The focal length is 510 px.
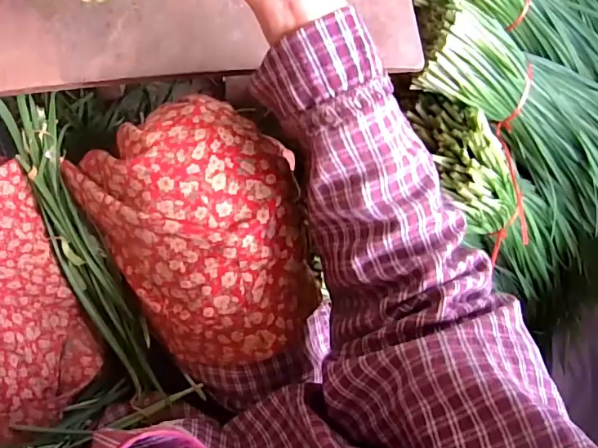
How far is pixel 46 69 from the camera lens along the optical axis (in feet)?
1.155

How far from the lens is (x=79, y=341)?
0.395m

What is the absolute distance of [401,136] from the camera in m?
0.293

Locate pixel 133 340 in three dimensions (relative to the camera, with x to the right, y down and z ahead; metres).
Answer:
(-0.139, 0.102, 0.411)

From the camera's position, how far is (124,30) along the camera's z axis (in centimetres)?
36.5

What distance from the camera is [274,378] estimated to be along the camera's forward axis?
0.380 meters

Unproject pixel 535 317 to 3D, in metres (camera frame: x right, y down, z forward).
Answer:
(0.347, 0.137, 0.662)

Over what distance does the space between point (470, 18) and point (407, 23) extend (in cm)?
6.5

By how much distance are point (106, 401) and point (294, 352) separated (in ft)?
0.563

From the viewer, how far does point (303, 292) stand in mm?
404

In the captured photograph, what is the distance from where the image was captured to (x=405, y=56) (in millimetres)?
410

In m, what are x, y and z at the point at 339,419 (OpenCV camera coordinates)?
(0.030, 0.122, 0.302)

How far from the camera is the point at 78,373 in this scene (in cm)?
37.9

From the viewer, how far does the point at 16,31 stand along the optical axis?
0.351 m
